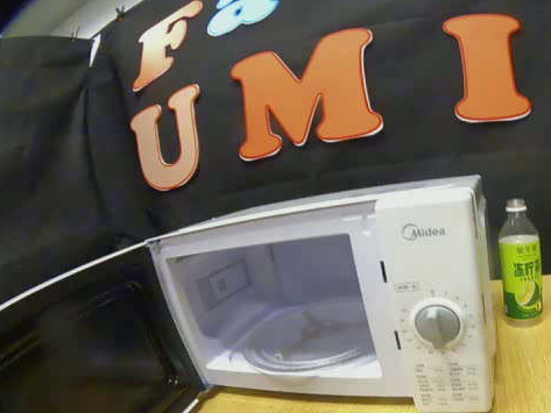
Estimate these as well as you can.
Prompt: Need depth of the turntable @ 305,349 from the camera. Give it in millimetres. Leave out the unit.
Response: 473

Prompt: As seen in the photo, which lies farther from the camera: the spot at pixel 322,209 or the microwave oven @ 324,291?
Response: microwave oven @ 324,291

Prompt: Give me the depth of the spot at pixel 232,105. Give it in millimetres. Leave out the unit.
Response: 884

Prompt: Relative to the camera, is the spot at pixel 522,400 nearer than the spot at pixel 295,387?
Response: yes

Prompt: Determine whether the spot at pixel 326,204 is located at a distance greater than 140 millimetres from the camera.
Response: yes

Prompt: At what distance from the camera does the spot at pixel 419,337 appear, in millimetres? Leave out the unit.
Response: 285

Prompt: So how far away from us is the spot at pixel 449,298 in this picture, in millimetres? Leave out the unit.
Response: 269

